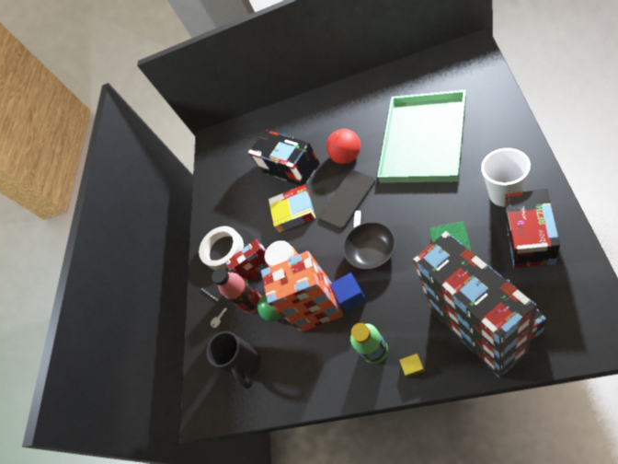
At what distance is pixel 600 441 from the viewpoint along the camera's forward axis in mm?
1239

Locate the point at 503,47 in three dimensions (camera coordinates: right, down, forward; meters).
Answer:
(0.851, -0.808, 2.027)

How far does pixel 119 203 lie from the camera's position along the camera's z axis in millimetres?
1081

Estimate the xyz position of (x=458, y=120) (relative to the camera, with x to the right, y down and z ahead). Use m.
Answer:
(0.329, -0.246, 1.018)

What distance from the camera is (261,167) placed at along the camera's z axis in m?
1.116

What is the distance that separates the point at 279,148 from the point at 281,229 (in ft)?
0.615

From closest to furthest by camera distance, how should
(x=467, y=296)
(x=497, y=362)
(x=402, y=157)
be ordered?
(x=467, y=296) < (x=497, y=362) < (x=402, y=157)

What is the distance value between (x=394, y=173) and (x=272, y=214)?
0.927 feet

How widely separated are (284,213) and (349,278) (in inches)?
9.34

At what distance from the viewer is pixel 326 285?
82.9cm

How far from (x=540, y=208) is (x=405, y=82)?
504 mm

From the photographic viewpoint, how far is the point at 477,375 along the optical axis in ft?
2.480

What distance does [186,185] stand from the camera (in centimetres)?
143.4

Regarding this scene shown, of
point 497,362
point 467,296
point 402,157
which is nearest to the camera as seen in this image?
point 467,296

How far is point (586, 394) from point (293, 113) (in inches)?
44.28

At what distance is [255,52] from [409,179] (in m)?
0.497

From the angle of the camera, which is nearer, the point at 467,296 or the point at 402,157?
the point at 467,296

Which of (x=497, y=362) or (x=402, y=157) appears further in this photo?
(x=402, y=157)

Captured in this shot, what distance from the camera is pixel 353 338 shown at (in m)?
0.746

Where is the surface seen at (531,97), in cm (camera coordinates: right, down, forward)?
(88.6, -53.9, 185.1)

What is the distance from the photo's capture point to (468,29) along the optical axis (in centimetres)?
112.6

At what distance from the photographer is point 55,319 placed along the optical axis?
2.703ft
